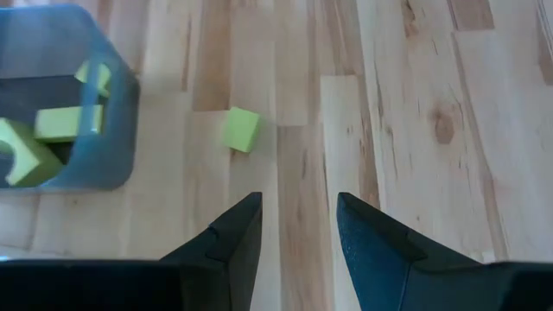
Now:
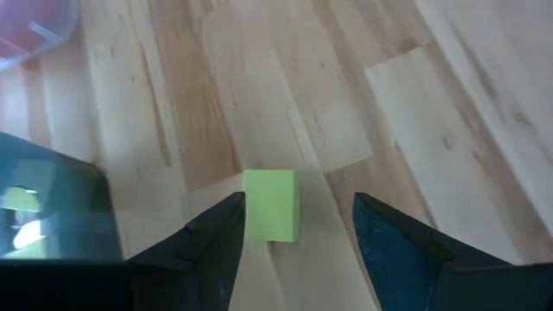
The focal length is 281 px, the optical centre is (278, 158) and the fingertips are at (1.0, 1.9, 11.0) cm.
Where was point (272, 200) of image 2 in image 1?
[241, 126]
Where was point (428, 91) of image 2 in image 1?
[350, 101]
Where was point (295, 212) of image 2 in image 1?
[252, 138]
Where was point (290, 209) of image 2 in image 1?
[250, 134]
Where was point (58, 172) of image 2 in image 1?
[119, 69]
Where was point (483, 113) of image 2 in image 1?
[372, 123]
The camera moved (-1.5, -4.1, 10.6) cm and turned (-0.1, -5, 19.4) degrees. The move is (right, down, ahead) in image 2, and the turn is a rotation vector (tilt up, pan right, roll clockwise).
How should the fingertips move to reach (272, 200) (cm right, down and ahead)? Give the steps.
Match in image 1: (241, 126)
Lens distortion: small
Without the rotation = (241, 126) rotated by (0.1, 5, -19.4) degrees = (257, 136)
Shift in y = 136 - 200 = -64 px
Pixels from centre = 136 - 158 = -22 px
Depth = (focal length × move down - pixels from centre × move ahead) / shift = (281 × (-4.1) - (-22) × 10.6) / (-64) = (-1152.1 - (-233.2)) / (-64) = -918.9 / (-64) = 14.4 cm
Right of the camera = (x - centre x) × depth / focal length = (272 - 278) × 14.4 / 281 = -0.3 cm
Down from the camera = (y - centre y) × depth / focal length = (200 - 158) × 14.4 / 281 = 2.2 cm
From the fingertips = (right, down, depth) - fingertips = (-0.3, 2.2, 14.4) - (1.0, 1.9, 11.0) = (-1.3, 0.3, 3.4) cm
Would the fingertips close on that exact spot? no
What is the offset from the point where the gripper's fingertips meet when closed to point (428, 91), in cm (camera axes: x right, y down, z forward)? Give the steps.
Match in image 1: (350, 101)
Lens distortion: small
Without the rotation = (350, 101) rotated by (0.1, 5, -19.4) degrees = (352, 74)
Shift in x = 352 - 428 = -76 px
Pixels from centre = 352 - 278 = 74 px
Depth = (focal length × move right - pixels from centre × move ahead) / shift = (281 × (-1.5) - 74 × 10.6) / (-76) = (-421.5 - 784.4) / (-76) = -1205.9 / (-76) = 15.9 cm
Right of the camera = (x - centre x) × depth / focal length = (428 - 278) × 15.9 / 281 = 8.5 cm
Down from the camera = (y - centre y) × depth / focal length = (91 - 158) × 15.9 / 281 = -3.8 cm
From the fingertips = (right, down, depth) - fingertips = (8.5, -3.8, 15.9) - (1.0, 1.9, 11.0) = (7.5, -5.7, 4.9) cm
Would the fingertips close on that exact spot? no
